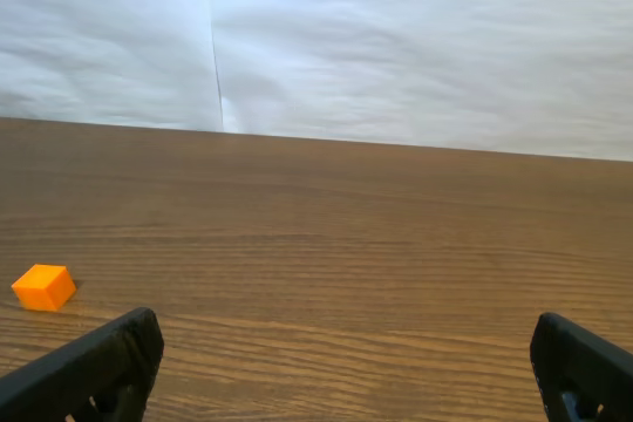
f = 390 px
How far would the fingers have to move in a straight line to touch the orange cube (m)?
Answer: I'd put it at 0.313 m.
